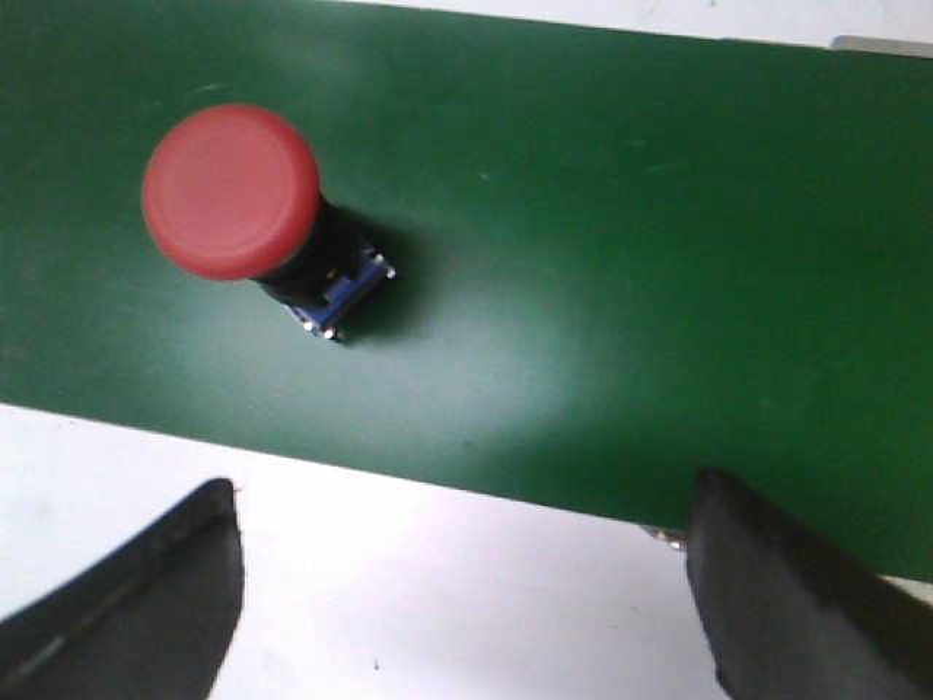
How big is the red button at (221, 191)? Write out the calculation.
Actual span ≈ 3.4 cm
Opposite edges: (143, 191), (318, 191)
Span in pixels = 318 - 143 = 175 px
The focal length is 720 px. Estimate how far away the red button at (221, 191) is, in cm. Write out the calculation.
Distance from the camera = focal length · actual span / span in pixels = 720 · 3.4 / 175 = 14.0 cm
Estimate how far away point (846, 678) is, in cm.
7.2
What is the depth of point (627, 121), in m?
0.221
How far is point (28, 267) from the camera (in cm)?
23.4
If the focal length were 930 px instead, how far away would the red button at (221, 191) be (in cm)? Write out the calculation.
Distance from the camera = focal length · actual span / span in pixels = 930 · 3.4 / 175 = 18.1 cm
